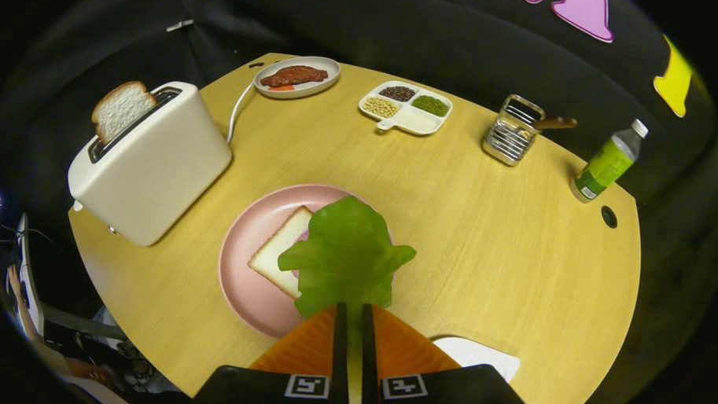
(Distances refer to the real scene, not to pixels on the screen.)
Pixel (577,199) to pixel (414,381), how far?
0.487 m.
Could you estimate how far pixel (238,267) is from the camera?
0.263 m.
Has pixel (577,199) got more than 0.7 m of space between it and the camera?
No.
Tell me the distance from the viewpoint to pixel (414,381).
0.064 m.
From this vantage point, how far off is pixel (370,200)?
0.346 m.
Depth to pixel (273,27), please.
0.607 m.
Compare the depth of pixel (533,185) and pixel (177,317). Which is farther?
Pixel (533,185).
